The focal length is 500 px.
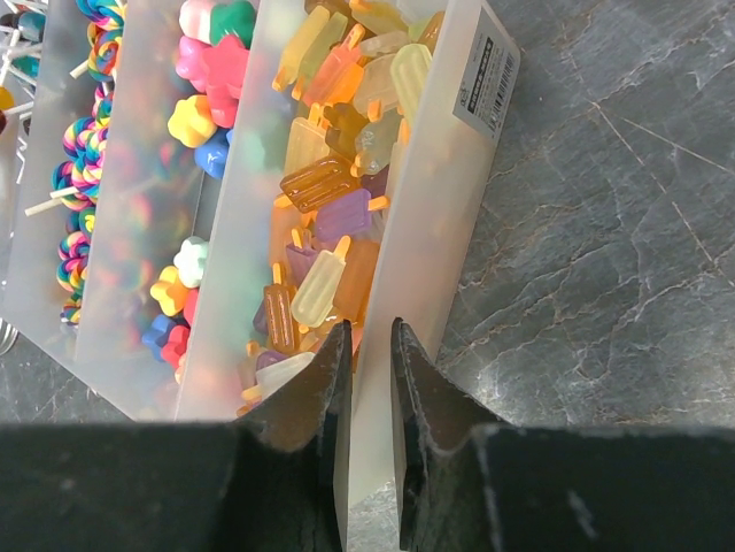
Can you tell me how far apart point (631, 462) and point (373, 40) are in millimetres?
158

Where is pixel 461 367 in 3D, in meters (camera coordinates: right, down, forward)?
(0.035, 0.033, 0.181)

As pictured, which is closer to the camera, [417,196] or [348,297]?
[417,196]

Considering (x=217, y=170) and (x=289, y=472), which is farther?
(x=217, y=170)

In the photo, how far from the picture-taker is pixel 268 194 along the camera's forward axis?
18.4 cm

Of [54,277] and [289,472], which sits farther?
[54,277]

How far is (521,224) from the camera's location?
17.0 cm

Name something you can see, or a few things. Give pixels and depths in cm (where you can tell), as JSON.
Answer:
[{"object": "candies", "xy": [319, 288], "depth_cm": 17.7}, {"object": "lollipops", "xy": [78, 247]}, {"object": "tray", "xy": [434, 173], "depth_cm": 14.7}, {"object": "table", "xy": [641, 230], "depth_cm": 15.0}]

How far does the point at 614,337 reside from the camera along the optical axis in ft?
0.51

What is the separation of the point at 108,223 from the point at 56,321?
10.7cm

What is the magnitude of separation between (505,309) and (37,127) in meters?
0.25

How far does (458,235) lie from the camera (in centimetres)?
16.9

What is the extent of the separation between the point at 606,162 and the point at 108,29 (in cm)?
23.0

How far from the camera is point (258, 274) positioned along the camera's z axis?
19.4 cm

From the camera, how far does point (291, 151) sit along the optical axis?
0.593 ft

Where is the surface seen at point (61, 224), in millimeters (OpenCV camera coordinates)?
(-170, -28, 278)

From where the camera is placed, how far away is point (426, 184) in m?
0.15

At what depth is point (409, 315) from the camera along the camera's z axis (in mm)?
158
